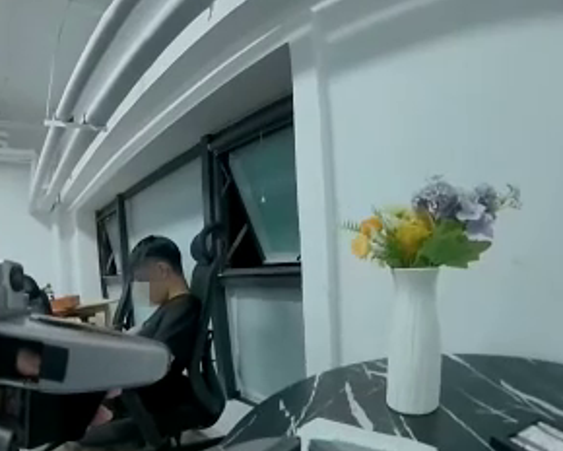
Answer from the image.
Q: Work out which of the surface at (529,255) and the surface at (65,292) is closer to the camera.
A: the surface at (529,255)
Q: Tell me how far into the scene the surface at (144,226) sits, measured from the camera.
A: about 2.75 metres
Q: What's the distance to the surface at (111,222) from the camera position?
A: about 3.35 metres
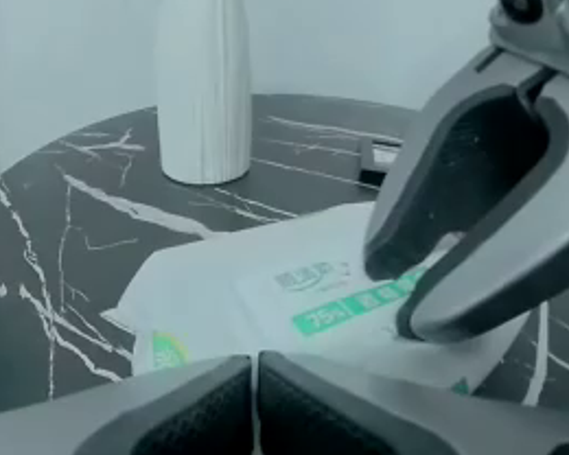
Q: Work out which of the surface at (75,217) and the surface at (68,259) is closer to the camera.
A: the surface at (68,259)
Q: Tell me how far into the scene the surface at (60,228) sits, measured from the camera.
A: about 0.23 metres
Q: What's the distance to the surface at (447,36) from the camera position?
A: about 0.66 metres
